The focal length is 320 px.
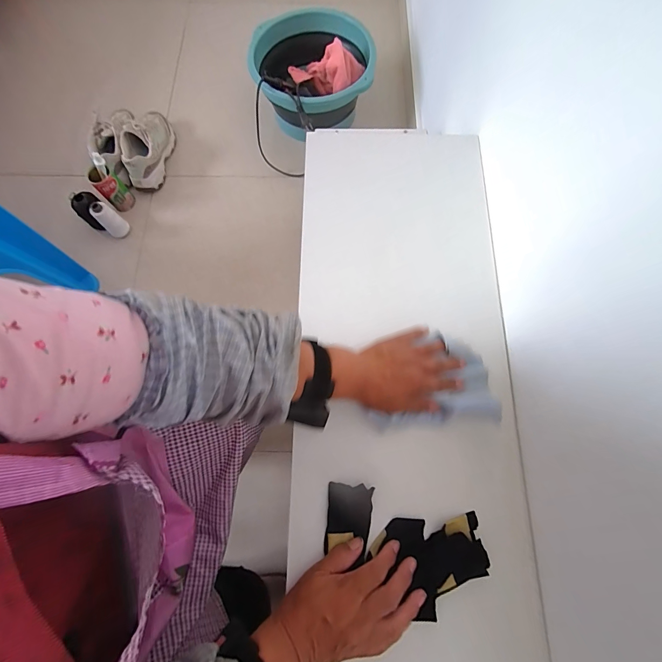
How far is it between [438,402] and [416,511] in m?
0.14

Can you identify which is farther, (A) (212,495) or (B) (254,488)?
(B) (254,488)

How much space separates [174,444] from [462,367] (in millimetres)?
383

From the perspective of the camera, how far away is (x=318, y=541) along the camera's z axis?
388 millimetres

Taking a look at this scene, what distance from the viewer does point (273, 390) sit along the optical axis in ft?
0.97

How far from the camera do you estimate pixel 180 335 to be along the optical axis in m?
0.25

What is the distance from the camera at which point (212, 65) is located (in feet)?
4.26

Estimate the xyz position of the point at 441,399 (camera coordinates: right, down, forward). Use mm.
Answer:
(143, 89, 419)

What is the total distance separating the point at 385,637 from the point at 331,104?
1.09 metres

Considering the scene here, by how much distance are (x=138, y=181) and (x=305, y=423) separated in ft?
2.99

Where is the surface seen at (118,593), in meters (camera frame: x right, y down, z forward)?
(-0.157, 0.193, 0.238)

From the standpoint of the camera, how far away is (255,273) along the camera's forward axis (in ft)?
3.01

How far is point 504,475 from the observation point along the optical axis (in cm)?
42.6

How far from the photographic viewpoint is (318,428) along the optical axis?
1.306ft

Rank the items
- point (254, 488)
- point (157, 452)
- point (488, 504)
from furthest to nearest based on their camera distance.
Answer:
point (254, 488) > point (488, 504) > point (157, 452)

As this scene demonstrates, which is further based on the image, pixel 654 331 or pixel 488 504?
pixel 654 331

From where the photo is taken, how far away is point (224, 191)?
3.218 ft

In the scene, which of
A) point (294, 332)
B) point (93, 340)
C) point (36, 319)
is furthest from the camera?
point (294, 332)

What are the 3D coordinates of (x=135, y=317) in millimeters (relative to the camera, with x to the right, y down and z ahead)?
(-141, -10, 232)

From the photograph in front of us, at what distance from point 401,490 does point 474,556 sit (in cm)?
10.4

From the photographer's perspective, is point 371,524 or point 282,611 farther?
point 371,524

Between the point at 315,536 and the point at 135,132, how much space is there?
3.526 ft

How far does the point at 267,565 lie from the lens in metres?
0.70
